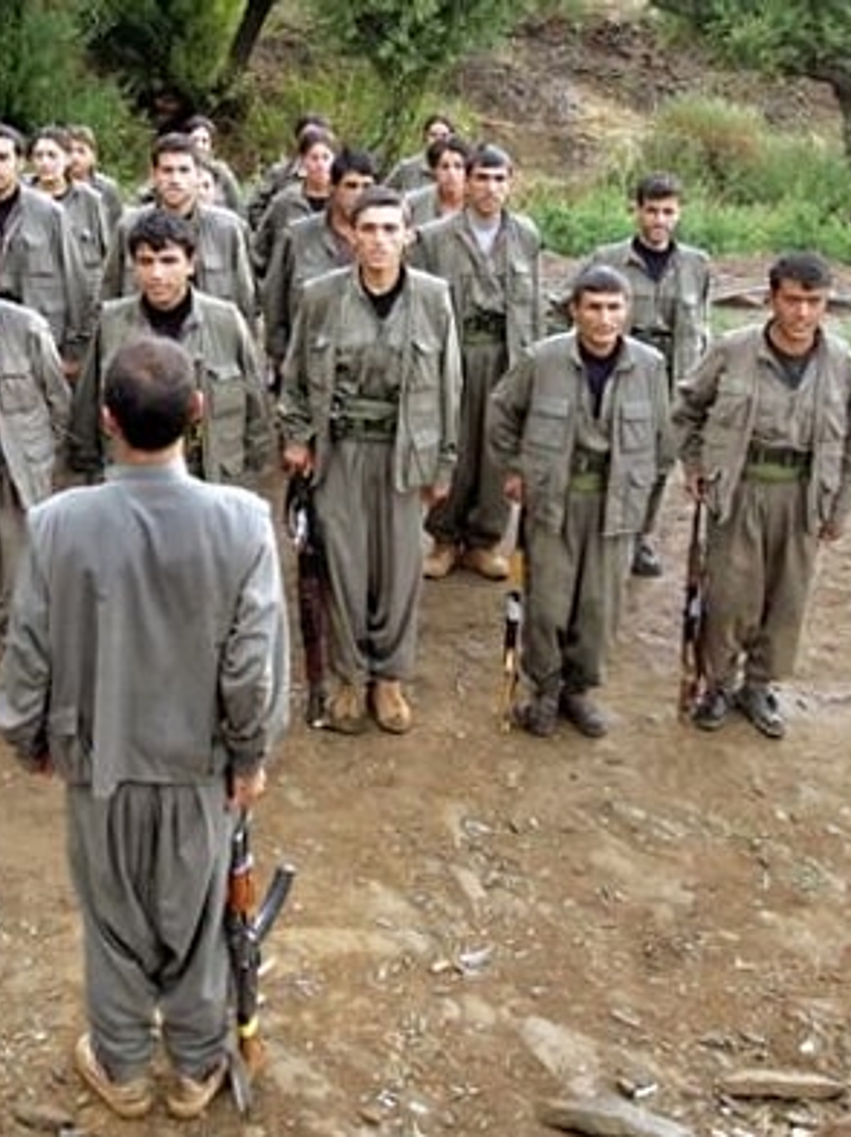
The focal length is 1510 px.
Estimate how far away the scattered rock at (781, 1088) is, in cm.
391.7
